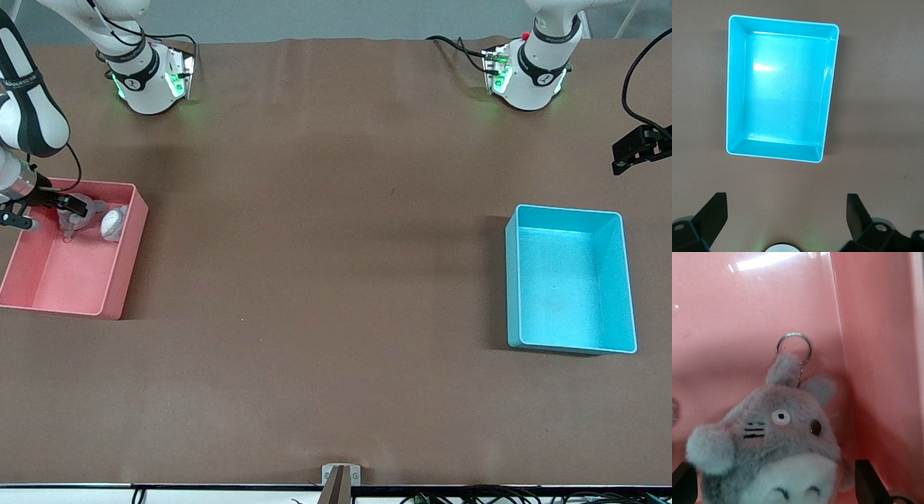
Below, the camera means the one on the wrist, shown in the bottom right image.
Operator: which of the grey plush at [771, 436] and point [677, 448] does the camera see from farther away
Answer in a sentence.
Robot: My answer is point [677, 448].
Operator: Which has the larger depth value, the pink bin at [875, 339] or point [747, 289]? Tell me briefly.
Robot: Looks like point [747, 289].
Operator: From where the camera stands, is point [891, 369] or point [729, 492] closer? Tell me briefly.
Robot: Point [891, 369], it seems.
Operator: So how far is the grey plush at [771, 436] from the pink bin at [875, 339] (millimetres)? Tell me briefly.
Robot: Close to 76 mm.
